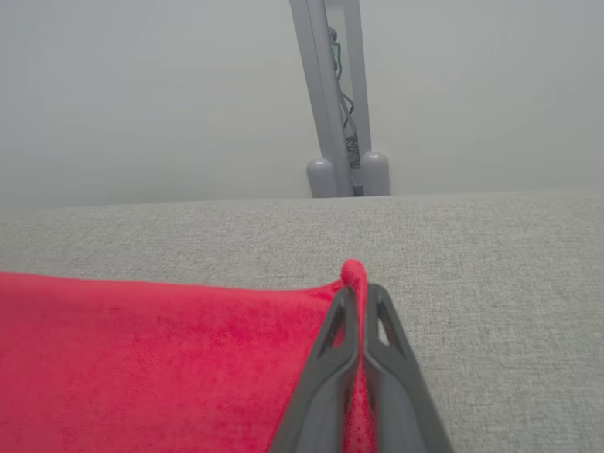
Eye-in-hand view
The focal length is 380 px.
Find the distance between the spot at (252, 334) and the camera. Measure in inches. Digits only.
6

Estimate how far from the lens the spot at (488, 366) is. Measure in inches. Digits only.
5

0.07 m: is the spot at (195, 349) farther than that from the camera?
Yes.

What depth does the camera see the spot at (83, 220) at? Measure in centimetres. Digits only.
30

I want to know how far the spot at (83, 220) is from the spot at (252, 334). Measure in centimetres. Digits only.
20

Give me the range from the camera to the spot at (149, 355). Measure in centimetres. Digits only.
17

